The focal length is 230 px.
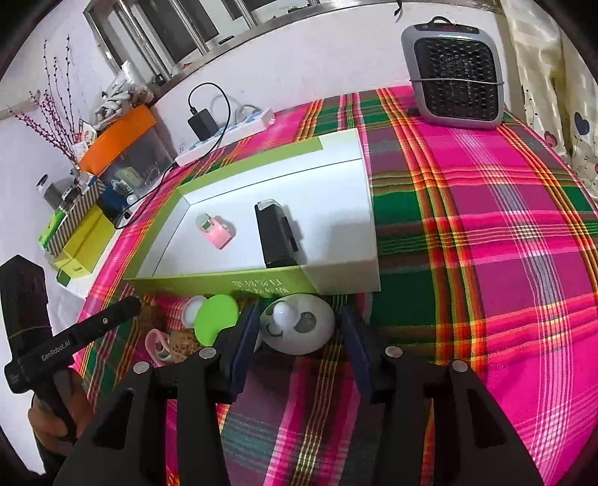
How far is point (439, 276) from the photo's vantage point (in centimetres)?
11.7

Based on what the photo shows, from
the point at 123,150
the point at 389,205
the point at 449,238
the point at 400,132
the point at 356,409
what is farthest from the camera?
the point at 123,150

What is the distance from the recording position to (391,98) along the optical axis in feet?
1.033

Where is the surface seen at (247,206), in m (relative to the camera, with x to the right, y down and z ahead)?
(-0.052, -0.047, 0.234)

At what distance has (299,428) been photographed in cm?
9.5

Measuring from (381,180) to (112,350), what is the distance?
0.345 metres

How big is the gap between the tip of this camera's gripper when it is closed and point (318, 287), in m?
0.019

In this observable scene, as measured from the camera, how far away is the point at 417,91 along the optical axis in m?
0.192

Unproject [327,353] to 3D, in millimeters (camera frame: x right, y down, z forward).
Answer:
(16, 56, 117)

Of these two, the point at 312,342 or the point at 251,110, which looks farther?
the point at 251,110

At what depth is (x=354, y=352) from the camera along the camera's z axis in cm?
8.8

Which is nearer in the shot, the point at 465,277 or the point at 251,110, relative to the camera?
the point at 465,277

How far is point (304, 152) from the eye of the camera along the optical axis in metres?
0.209

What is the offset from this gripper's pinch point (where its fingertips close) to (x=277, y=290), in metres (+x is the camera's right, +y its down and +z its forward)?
(-0.013, -0.012, 0.011)

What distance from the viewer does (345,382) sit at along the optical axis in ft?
0.338

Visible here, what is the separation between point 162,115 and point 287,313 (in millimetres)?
694

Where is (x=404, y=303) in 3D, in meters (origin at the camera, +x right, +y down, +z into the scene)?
(0.060, 0.029, 0.117)

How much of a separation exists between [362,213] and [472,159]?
134mm

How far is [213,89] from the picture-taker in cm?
43.5

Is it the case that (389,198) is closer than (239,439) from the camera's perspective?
No

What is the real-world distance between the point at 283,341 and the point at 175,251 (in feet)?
0.625

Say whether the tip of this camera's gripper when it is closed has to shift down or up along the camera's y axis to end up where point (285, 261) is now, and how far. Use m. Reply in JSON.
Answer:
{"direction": "up", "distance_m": 0.030}

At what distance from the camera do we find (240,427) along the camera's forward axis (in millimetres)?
103

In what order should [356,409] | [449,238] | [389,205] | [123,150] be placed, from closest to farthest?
[356,409] → [449,238] → [389,205] → [123,150]

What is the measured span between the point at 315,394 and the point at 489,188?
0.652ft

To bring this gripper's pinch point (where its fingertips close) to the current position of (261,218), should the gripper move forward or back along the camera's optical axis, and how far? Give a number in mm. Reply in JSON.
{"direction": "forward", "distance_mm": 41}

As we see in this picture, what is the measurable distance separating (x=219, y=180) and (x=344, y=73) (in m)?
0.360
